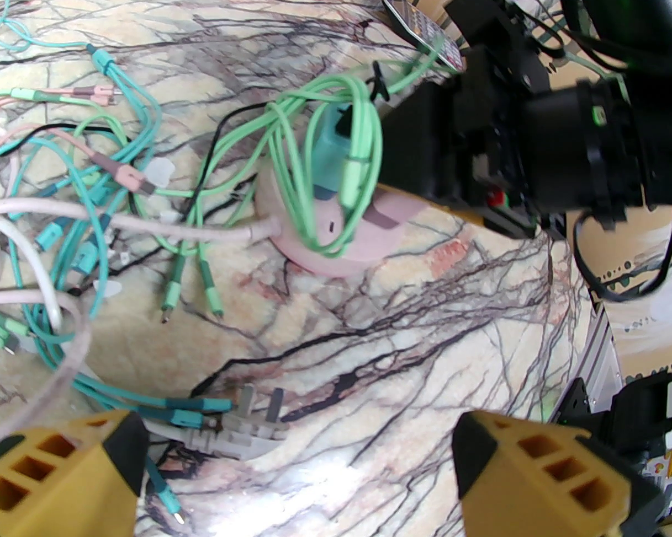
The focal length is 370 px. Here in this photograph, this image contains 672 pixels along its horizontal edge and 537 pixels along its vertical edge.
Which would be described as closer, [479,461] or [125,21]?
[479,461]

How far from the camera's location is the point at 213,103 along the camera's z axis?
0.243 meters

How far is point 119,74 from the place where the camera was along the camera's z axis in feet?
0.660

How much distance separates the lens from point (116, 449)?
2.77 inches

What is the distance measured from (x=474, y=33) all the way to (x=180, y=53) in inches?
8.94

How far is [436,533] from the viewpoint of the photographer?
207 mm

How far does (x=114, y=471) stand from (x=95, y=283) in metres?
0.127

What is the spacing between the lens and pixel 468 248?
0.327 meters

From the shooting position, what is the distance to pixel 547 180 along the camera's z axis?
0.128 metres

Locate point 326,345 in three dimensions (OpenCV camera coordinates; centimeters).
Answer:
(-0.6, 4.6, 22.0)

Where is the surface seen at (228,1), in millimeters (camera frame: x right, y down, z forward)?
(-108, -287, 302)

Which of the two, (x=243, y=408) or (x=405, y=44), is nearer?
(x=243, y=408)

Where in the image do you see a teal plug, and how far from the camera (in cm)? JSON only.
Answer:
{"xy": [328, 148], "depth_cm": 17.5}

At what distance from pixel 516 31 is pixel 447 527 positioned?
327 mm

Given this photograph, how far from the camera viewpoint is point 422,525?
0.204 meters

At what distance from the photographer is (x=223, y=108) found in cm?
24.5

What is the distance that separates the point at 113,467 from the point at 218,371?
115 millimetres
